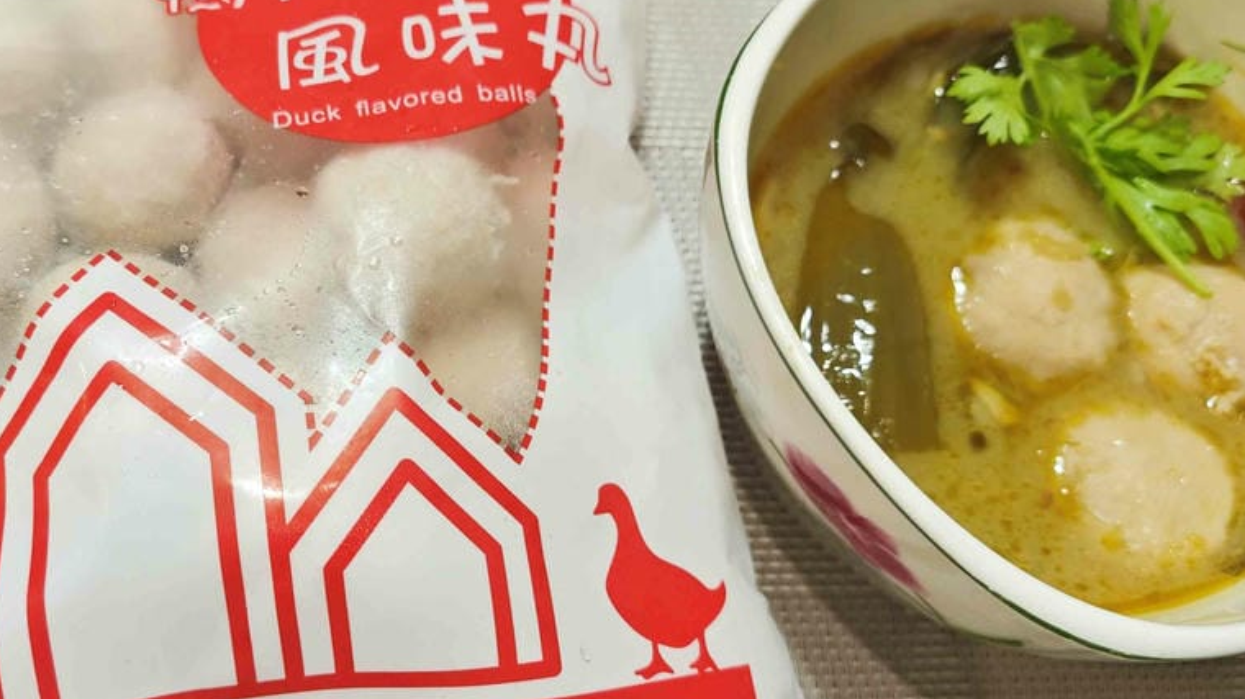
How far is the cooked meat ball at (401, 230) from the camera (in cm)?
22.2
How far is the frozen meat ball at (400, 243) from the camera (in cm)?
22.2
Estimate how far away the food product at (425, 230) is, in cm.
22.2
